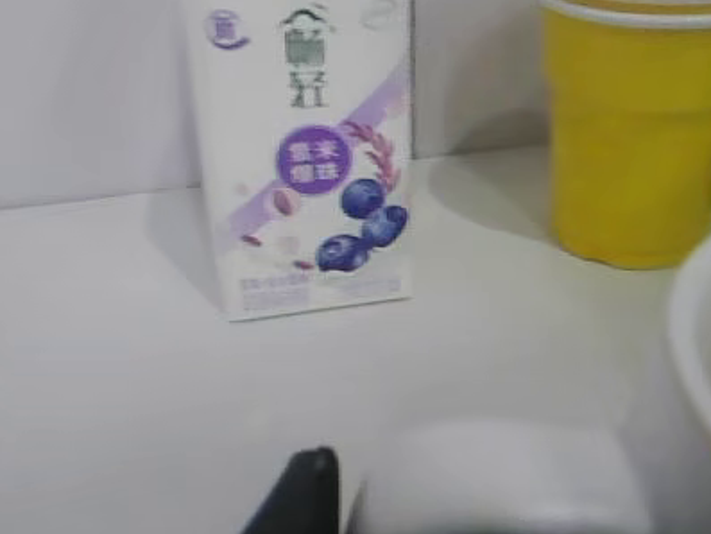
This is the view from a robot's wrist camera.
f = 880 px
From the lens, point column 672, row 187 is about 9.8in away.
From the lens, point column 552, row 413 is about 8.3in away.
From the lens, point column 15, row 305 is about 10.2in away.
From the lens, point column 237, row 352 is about 9.2in away.
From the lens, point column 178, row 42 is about 11.6in away.
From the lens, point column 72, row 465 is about 7.9in away.
